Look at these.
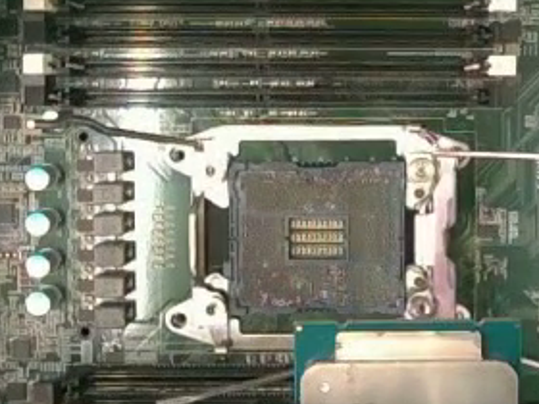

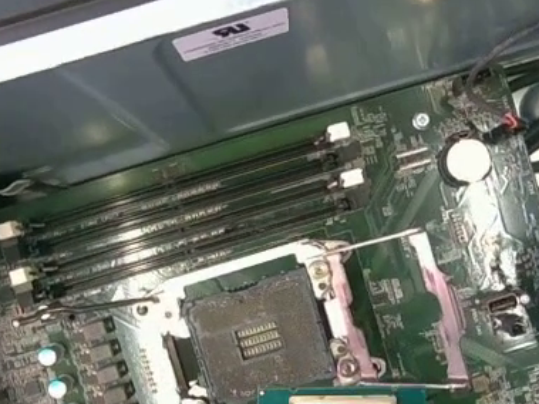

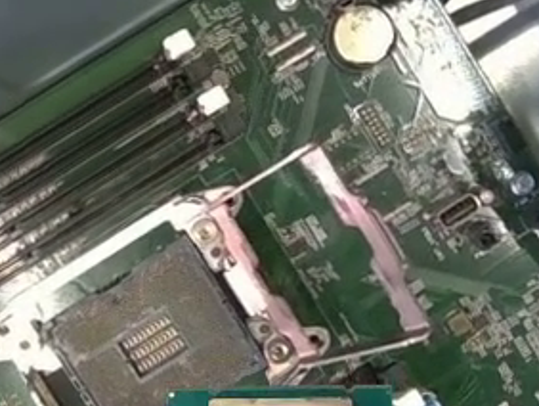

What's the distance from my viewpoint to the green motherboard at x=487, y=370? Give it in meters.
Its depth is about 0.263 m.

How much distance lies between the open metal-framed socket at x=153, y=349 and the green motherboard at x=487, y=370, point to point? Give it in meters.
About 0.115 m.

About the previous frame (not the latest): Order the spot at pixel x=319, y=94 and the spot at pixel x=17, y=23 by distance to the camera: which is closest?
The spot at pixel x=17, y=23, by the look of it.

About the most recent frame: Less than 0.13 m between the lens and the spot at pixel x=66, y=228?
Nope

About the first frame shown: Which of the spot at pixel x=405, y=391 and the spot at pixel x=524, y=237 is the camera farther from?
The spot at pixel x=524, y=237, by depth.

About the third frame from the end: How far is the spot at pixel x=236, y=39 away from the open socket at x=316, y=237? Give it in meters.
roughly 0.072 m

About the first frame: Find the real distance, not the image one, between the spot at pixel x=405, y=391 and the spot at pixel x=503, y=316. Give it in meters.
They're about 0.125 m apart.

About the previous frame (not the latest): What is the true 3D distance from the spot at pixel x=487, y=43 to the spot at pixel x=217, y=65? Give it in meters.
It comes to 0.121 m.

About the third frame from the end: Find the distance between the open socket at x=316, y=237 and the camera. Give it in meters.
Roughly 0.260 m.

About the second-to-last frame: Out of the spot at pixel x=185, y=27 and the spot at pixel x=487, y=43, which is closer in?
The spot at pixel x=185, y=27 is nearer.

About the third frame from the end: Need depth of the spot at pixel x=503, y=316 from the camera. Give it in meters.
It's roughly 0.259 m from the lens.

